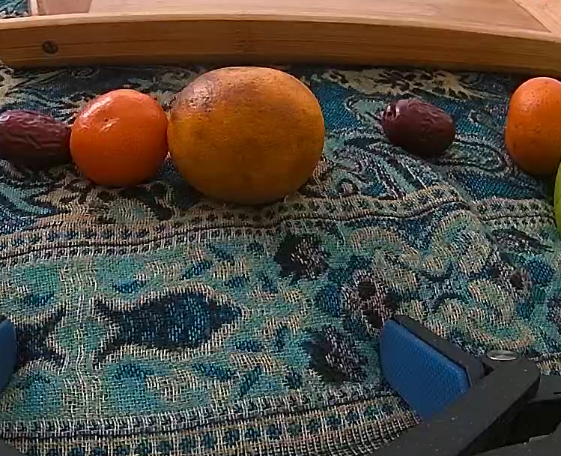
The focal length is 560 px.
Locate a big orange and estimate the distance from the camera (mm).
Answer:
(246, 135), 165 mm

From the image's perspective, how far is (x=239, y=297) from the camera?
0.522 ft

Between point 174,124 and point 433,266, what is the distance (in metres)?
0.093

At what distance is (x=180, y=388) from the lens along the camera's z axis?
137mm

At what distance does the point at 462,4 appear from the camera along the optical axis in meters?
0.344

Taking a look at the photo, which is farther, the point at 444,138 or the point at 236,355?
the point at 444,138

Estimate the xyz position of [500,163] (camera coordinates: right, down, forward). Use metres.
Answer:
(0.095, -0.026, 0.225)

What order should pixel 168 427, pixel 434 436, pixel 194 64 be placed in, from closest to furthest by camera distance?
pixel 434 436, pixel 168 427, pixel 194 64

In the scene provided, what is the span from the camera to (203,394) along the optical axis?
0.446 ft

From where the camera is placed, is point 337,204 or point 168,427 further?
point 337,204

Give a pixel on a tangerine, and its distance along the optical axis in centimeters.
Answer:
[119, 137], 17.8 centimeters

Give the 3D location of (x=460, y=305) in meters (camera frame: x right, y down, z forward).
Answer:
(0.055, 0.024, 0.163)

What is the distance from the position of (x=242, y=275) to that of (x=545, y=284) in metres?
0.101

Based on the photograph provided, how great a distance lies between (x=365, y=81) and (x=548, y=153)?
0.321ft

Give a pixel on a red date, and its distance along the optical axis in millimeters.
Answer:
(30, 137), 181 millimeters

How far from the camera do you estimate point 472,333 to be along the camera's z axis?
6.17 inches

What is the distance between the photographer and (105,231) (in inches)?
6.76

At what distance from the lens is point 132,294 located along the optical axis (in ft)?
0.509

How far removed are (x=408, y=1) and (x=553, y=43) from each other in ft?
0.328

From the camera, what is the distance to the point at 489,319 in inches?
6.32
